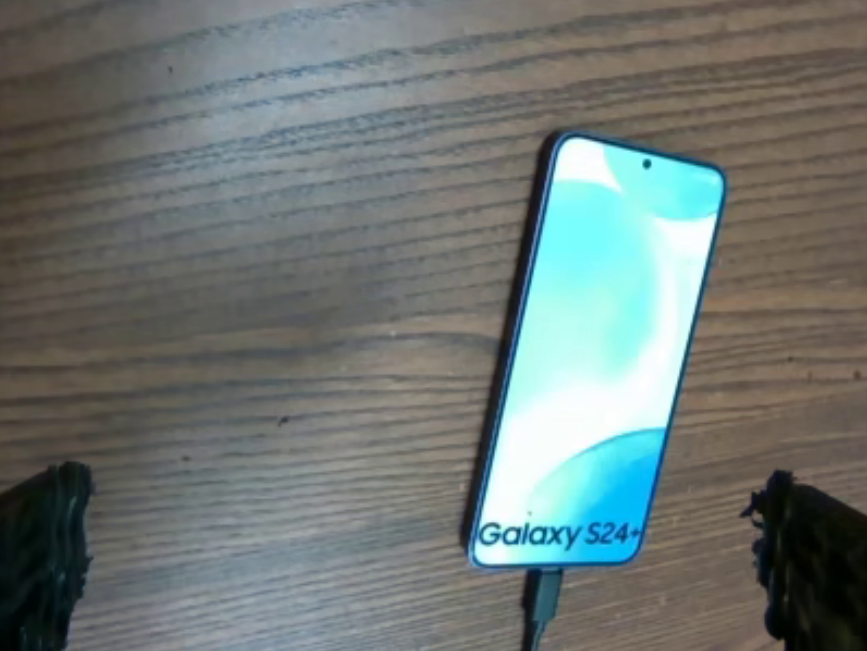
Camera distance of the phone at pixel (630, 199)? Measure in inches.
~9.7 inches
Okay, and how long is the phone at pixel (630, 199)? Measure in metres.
~0.156 metres
